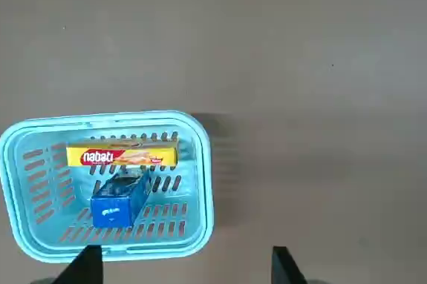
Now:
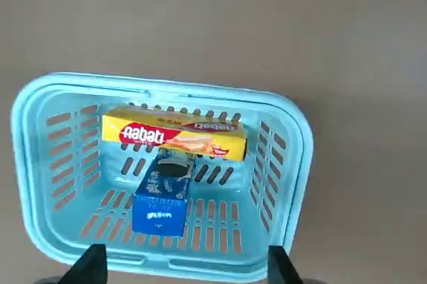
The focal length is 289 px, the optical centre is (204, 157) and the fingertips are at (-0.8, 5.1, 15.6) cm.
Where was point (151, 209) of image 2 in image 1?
[105, 207]
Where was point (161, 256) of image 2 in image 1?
[121, 247]
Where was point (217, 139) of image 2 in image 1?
[152, 151]
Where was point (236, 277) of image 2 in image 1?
[178, 251]
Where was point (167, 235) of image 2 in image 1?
[121, 227]
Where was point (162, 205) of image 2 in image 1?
[111, 203]
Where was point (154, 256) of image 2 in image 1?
[116, 247]
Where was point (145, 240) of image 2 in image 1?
[110, 237]
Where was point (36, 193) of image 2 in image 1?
[20, 210]
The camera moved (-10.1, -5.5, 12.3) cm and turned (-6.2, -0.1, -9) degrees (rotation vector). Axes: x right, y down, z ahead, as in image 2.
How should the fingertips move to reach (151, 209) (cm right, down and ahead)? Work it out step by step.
Same point in image 1: (105, 207)
Lens distortion: small
Corrected for the turn = (105, 207) rotated by (6.2, 0.1, 9) degrees = (102, 160)
Parallax in x = 102 − 151 = -49 px
Pixels from centre = 102 − 204 = -102 px
Depth = (focal length × move right − pixels from centre × move ahead) ÷ parallax = (289 × (-10.1) − (-102) × 12.3) ÷ (-49) = (-2918.9 − (-1254.6)) ÷ (-49) = -1664.3 ÷ (-49) = 34.0 cm
Right of the camera = (x − centre x) × depth ÷ focal length = (151 − 204) × 34.0 ÷ 289 = -6.2 cm
Down from the camera = (y − centre y) × depth ÷ focal length = (209 − 157) × 34.0 ÷ 289 = 6.1 cm
Offset = (right, down, depth) − fingertips = (-6.2, 6.1, 34.0) − (-0.8, 5.1, 15.6) = (-5.4, 1.0, 18.4) cm
Would closing now pinch that exact spot? no
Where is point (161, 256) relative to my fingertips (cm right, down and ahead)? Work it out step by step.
Same point in image 1: (121, 247)
Lens distortion: small
Corrected for the turn = (121, 247) rotated by (6.2, 0.1, 9) degrees = (113, 200)
Parallax in y = 200 − 256 = -56 px
Pixels from centre = 200 − 157 = 43 px
Depth = (focal length × move down − pixels from centre × move ahead) ÷ parallax = (289 × (-5.5) − 43 × 12.3) ÷ (-56) = (-1589.5 − 528.9) ÷ (-56) = -2118.4 ÷ (-56) = 37.8 cm
Right of the camera = (x − centre x) × depth ÷ focal length = (161 − 204) × 37.8 ÷ 289 = -5.6 cm
Down from the camera = (y − centre y) × depth ÷ focal length = (256 − 157) × 37.8 ÷ 289 = 12.9 cm
Offset = (right, down, depth) − fingertips = (-5.6, 12.9, 37.8) − (-0.8, 5.1, 15.6) = (-4.8, 7.8, 22.2) cm
Would closing now pinch that exact spot? no
